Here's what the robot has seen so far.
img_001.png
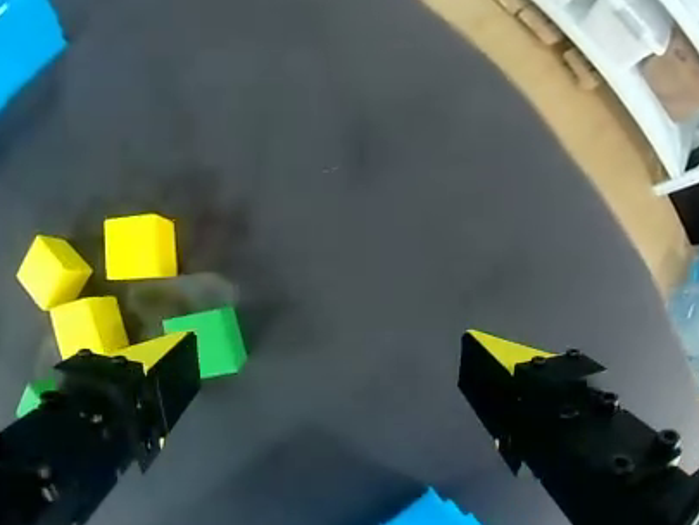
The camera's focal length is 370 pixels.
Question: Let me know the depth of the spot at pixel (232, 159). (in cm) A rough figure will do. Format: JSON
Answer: {"result_cm": 18}

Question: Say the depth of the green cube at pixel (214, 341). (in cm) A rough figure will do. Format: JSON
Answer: {"result_cm": 15}

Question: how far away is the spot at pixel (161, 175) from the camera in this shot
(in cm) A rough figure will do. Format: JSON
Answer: {"result_cm": 18}

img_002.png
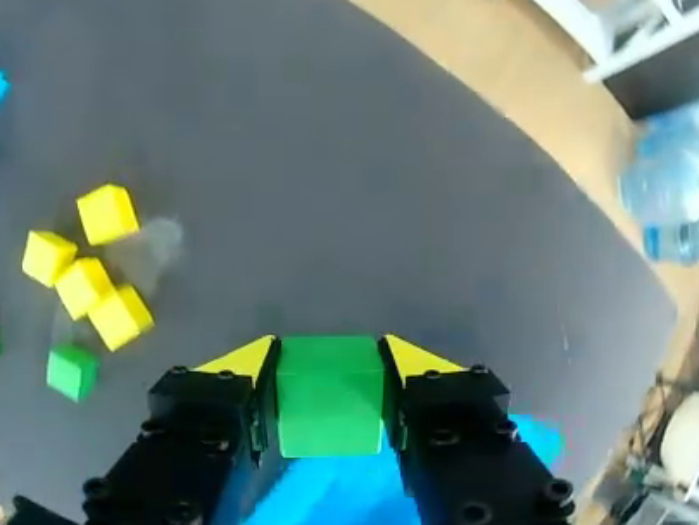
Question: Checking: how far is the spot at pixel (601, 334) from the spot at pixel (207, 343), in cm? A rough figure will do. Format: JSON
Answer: {"result_cm": 35}

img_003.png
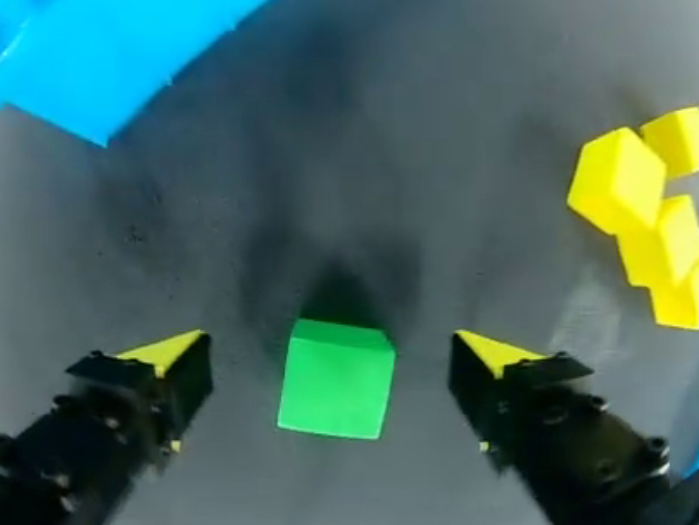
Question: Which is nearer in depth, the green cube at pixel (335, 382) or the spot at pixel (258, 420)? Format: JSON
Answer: {"result": "green cube at pixel (335, 382)"}

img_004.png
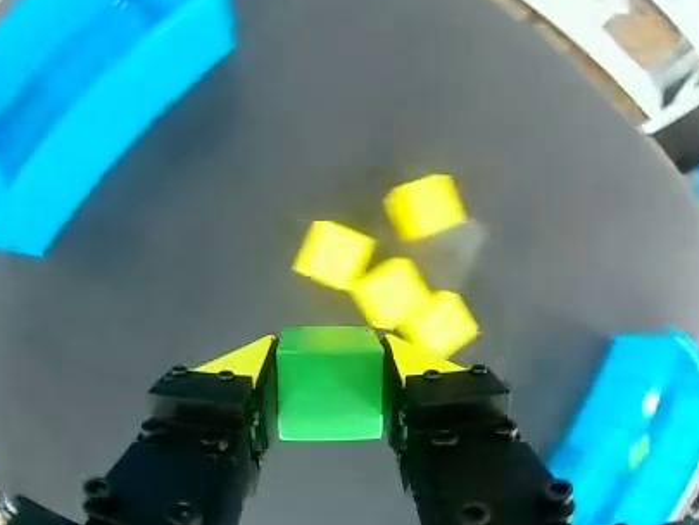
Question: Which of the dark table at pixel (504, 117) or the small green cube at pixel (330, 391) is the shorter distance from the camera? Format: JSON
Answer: {"result": "small green cube"}

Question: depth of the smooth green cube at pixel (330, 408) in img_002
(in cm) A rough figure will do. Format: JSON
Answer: {"result_cm": 10}

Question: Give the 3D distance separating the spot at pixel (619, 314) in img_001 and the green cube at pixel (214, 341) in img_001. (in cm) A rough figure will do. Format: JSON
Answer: {"result_cm": 24}

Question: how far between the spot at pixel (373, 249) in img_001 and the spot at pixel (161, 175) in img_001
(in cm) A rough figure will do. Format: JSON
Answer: {"result_cm": 12}

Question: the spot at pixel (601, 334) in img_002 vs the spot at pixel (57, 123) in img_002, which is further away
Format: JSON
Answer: {"result": "spot at pixel (601, 334) in img_002"}

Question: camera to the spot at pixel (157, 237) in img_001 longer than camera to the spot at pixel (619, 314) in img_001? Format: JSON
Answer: {"result": false}

